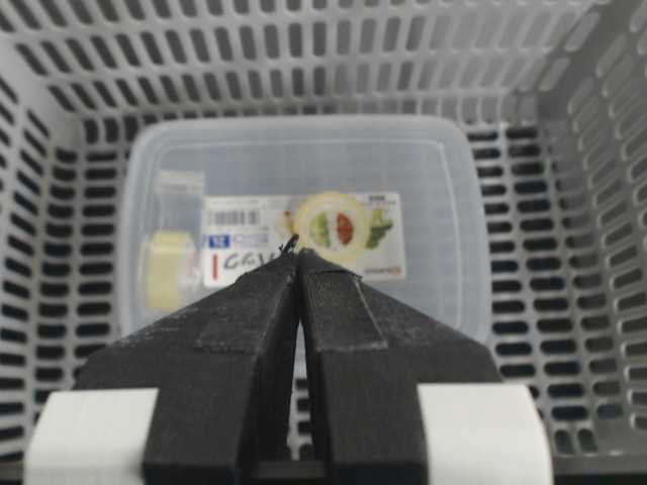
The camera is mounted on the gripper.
Operator: Let me know how far beyond point (182, 284) point (521, 288) sits along the viewing direction. Report lengths in inches. Format: JSON
Robot: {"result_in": 4.5}
Operator: Check whether the distance from the camera to point (39, 312) exceeds 20 inches. Format: JSON
Robot: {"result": false}
Operator: Looking at this photo, what's the depth of point (57, 301) in inches? Format: JSON
Robot: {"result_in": 17.1}
Operator: which is nearer, point (368, 112) or point (270, 168)
Format: JSON
Robot: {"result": "point (270, 168)"}
Operator: What's the straight distance from point (368, 112) over to point (270, 168) in inches? Format: JSON
Robot: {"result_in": 5.0}
Operator: What's the z-distance of point (327, 83) from the camera in inches? Format: JSON
Robot: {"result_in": 18.0}
Operator: Please determine how far apart point (39, 312) and point (182, 284) are. Report lengths in inches. Format: JSON
Robot: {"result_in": 6.3}
